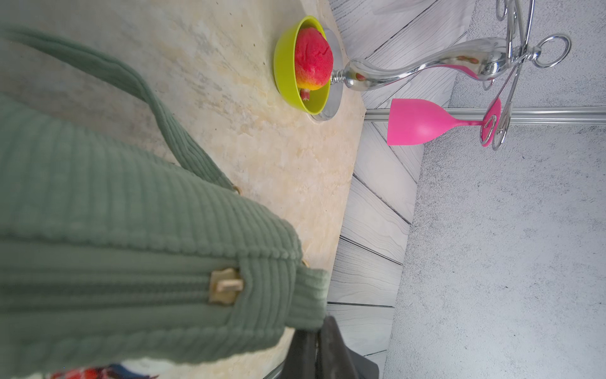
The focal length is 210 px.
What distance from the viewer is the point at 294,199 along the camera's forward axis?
1.368ft

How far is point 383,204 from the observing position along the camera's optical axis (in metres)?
0.717

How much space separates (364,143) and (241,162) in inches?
22.42

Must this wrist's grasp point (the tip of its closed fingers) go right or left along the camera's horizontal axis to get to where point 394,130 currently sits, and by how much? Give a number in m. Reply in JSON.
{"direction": "right", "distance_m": 0.157}

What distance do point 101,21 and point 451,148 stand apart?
785mm

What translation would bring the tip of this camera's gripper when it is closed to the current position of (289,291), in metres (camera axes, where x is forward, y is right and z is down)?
(-0.020, -0.007, -0.020)

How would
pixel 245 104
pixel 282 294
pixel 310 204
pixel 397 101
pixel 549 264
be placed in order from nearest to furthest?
pixel 282 294 < pixel 245 104 < pixel 397 101 < pixel 310 204 < pixel 549 264

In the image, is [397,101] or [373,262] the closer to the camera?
[397,101]

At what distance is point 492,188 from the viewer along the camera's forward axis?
613 mm

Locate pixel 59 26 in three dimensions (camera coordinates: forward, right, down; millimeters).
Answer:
(131, -154, -101)

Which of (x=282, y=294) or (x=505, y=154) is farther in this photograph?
(x=505, y=154)

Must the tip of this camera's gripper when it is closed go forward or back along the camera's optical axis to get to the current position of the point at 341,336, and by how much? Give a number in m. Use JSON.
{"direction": "back", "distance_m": 0.018}

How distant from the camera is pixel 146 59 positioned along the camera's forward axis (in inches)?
6.76

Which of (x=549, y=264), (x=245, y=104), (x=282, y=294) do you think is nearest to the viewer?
(x=282, y=294)

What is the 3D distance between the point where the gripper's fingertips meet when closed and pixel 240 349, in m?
0.038

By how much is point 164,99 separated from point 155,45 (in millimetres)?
38

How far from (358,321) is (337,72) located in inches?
27.07

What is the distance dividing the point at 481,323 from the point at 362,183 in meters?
0.499

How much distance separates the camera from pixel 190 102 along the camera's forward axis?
0.682 ft

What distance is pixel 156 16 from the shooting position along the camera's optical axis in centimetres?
17.3

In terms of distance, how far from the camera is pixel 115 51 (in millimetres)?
155

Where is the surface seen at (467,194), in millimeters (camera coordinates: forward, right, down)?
(635, 471, -18)

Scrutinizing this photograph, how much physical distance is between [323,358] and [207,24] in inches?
10.88

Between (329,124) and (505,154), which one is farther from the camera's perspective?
(505,154)

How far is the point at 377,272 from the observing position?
2.313 ft

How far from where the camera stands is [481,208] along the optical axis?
61.7cm

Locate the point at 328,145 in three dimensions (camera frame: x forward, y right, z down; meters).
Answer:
(0.514, 0.046, -0.126)
